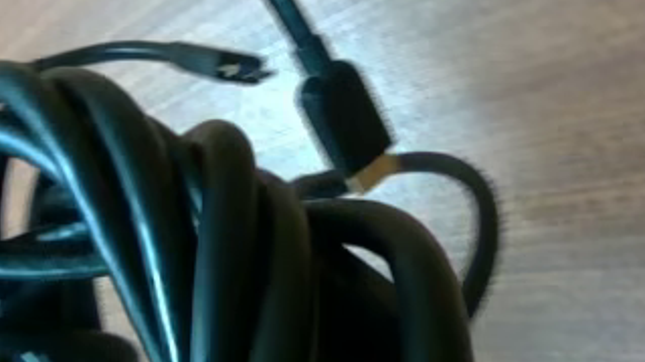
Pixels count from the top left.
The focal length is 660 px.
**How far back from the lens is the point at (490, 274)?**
0.268 metres.

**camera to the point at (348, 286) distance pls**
About 0.084 metres.

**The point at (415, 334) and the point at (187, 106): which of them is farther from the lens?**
The point at (187, 106) lies farther out.

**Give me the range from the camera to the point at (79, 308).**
0.126 metres or so.

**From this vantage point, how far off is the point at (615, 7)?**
Estimated at 0.233 metres.

